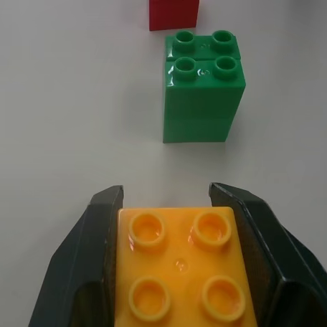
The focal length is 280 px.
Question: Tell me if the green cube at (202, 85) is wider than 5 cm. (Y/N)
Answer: N.

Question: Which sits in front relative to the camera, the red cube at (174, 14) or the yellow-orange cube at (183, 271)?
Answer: The yellow-orange cube.

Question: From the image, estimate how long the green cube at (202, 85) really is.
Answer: 4.6 cm.

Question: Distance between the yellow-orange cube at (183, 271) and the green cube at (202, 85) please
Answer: 6.9 cm.

